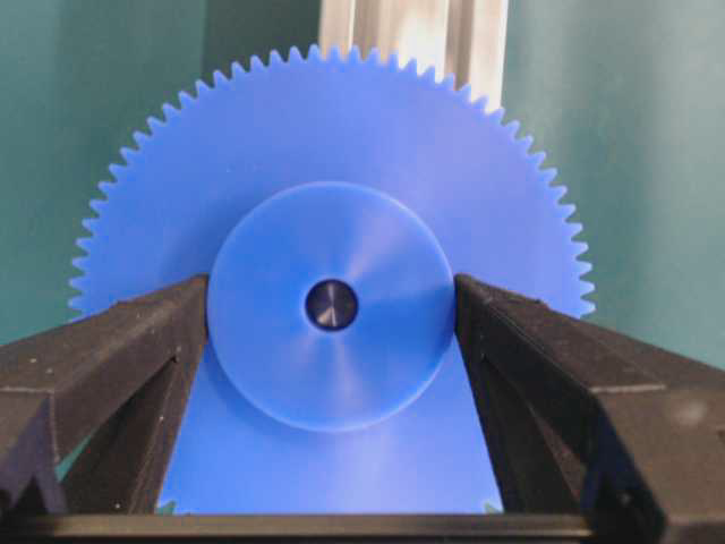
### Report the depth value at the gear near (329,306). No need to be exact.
About 0.16 meters.

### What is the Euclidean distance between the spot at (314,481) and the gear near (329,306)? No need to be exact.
About 0.04 meters.

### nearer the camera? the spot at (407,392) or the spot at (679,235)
The spot at (407,392).

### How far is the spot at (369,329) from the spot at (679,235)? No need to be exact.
About 0.11 meters.

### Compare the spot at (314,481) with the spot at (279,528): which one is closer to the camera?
The spot at (279,528).

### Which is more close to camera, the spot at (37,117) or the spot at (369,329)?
The spot at (369,329).

